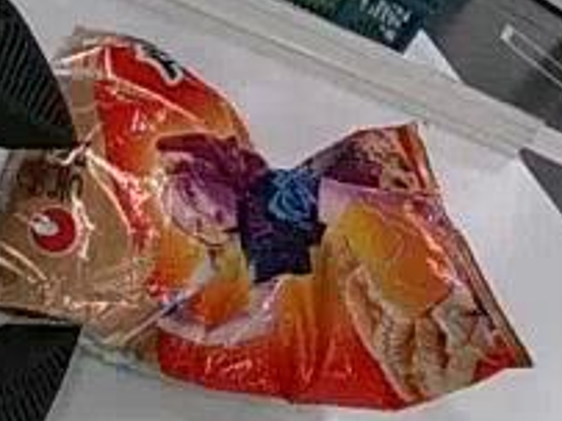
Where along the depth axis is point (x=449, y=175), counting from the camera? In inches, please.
20.2in
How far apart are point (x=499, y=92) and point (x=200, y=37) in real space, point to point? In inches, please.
159.7in
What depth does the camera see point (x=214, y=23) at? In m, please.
0.475m
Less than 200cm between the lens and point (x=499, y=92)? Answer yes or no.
No
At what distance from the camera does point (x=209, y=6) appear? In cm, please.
47.1cm
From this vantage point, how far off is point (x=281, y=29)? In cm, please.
49.6cm
